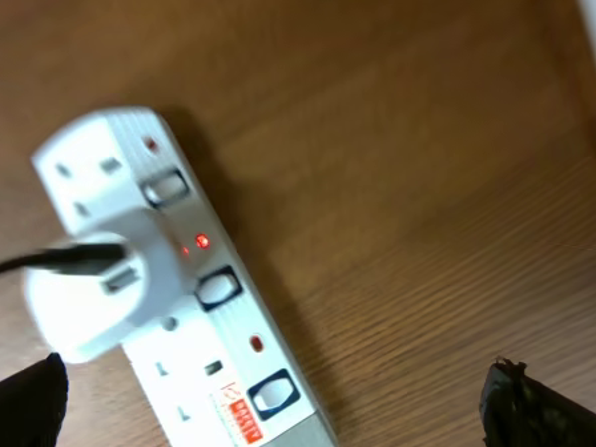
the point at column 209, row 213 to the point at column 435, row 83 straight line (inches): 5
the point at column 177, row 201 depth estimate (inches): 8
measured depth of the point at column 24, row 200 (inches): 9
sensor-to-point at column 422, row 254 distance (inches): 8
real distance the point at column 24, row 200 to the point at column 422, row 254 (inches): 9
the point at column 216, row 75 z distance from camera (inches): 9
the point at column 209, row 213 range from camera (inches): 8
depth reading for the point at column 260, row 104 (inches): 9
